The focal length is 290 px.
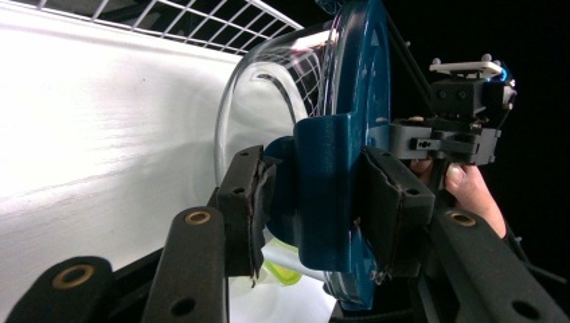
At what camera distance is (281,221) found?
114 millimetres

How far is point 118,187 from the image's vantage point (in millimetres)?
319

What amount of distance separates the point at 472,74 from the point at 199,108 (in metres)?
0.398

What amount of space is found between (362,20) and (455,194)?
0.697 feet

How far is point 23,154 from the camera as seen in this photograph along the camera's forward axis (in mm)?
264

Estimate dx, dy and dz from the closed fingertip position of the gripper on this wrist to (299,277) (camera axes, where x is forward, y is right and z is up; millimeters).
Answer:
(311, 11, -161)

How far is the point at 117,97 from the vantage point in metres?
0.380

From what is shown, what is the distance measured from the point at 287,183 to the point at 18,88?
33.4 centimetres

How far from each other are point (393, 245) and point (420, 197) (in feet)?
0.050

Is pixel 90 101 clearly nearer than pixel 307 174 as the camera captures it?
No

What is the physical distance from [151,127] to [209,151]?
0.098 m

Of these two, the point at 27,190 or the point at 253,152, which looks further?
the point at 27,190

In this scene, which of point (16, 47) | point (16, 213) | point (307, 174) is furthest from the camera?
point (16, 47)

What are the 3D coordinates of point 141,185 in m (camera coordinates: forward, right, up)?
(0.343, -0.169, -0.027)

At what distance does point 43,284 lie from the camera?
0.052m

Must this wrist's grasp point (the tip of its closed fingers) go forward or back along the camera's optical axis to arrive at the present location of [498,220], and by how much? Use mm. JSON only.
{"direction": "forward", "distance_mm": 147}

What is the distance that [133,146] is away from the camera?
14.20 inches

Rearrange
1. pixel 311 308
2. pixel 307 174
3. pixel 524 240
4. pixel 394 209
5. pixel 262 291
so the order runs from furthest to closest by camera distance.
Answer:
pixel 524 240 → pixel 311 308 → pixel 262 291 → pixel 307 174 → pixel 394 209

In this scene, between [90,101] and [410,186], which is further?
[90,101]

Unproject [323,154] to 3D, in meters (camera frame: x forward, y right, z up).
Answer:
(0.094, 0.012, 0.002)

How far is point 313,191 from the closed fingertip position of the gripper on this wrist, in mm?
16

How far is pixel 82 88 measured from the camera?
1.140ft

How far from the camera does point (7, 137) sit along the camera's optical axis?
0.262 m

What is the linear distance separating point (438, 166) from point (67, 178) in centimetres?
34.7

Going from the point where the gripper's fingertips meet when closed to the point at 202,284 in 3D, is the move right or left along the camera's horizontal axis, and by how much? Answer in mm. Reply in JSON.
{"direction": "left", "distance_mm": 24}

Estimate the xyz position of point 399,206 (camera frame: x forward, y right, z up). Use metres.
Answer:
(0.070, 0.028, -0.011)

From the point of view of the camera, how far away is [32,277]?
229 millimetres
